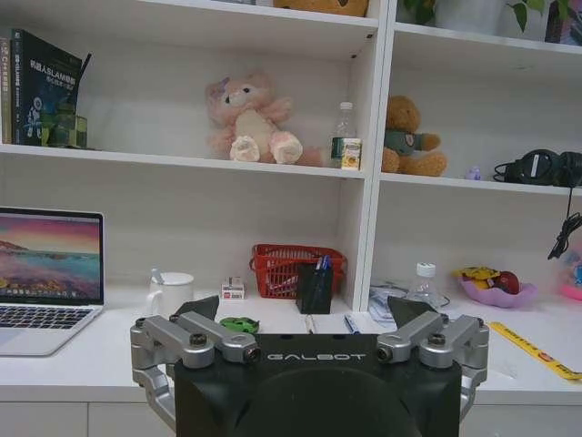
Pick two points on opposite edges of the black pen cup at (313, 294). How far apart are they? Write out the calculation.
True size ~ 11.4 cm
Opposite edges: (312, 313), (316, 266)
Size in the image = sqrt((316 - 312)**2 + (313 - 266)**2) = 47 px
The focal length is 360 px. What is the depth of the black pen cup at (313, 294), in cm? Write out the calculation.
Distance = focal length * true size / size in the image = 360 * 11.4 / 47 = 87.3 cm
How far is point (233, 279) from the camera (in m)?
1.015
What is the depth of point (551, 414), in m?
0.590
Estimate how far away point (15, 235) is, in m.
0.728
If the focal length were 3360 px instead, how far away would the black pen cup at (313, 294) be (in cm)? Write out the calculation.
Distance = focal length * true size / size in the image = 3360 * 11.4 / 47 = 815.0 cm
